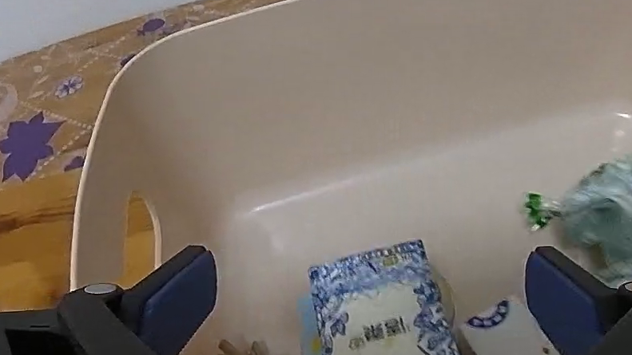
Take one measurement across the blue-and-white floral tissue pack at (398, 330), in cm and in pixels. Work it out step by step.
True span ~ 4.5 cm
Opposite edges: (322, 350), (446, 319)
Apparent span = sqrt((446 - 322)**2 + (350 - 319)**2) = 128 px
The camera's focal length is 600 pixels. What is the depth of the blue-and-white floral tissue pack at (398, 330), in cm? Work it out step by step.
Distance = focal length * true span / apparent span = 600 * 4.5 / 128 = 21.1 cm
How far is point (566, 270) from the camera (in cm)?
12.1
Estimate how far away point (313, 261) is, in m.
0.303
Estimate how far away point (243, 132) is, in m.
0.302
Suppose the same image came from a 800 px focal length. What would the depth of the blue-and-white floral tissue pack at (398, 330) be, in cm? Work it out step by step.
Distance = focal length * true span / apparent span = 800 * 4.5 / 128 = 28.1 cm
